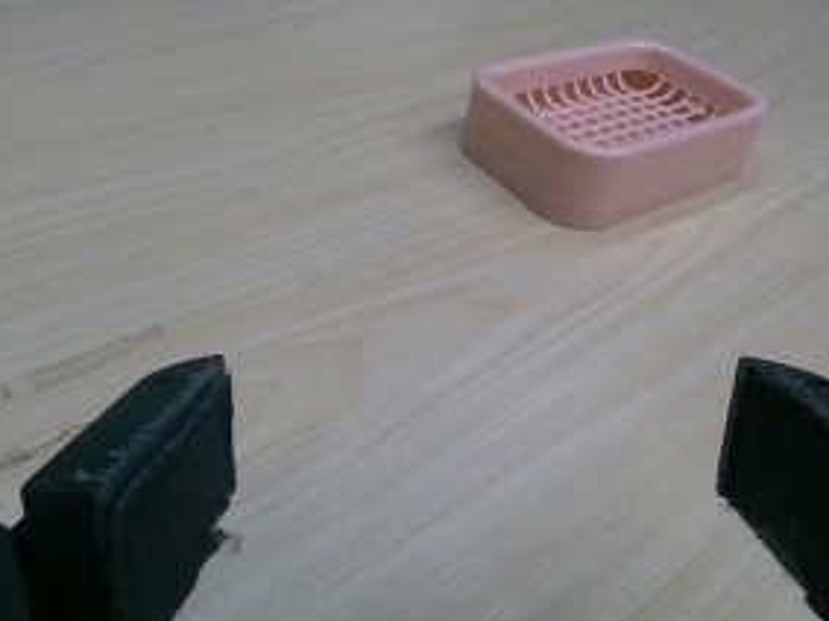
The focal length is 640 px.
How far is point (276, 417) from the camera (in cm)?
18.3
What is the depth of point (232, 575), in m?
0.151
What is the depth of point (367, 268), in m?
0.230
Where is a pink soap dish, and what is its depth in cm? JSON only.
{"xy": [610, 127], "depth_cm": 28.7}
